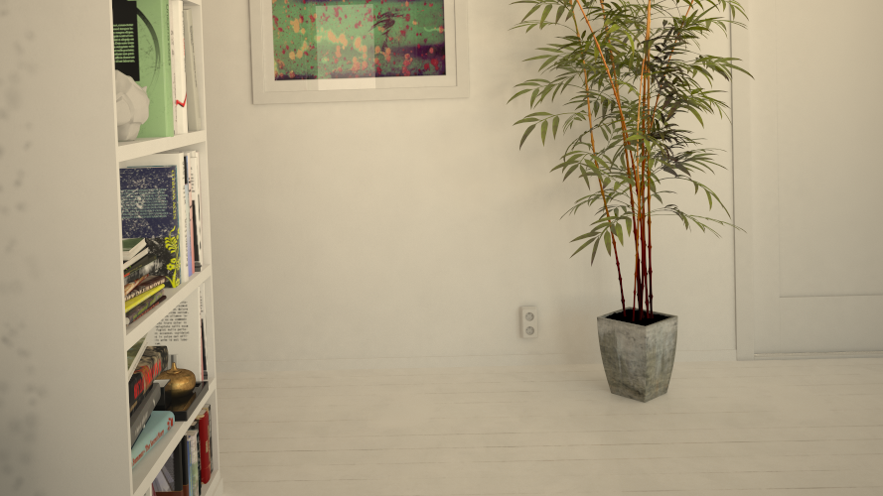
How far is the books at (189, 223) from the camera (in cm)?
218.9
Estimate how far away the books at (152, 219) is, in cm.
212.7
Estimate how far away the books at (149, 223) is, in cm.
207.9
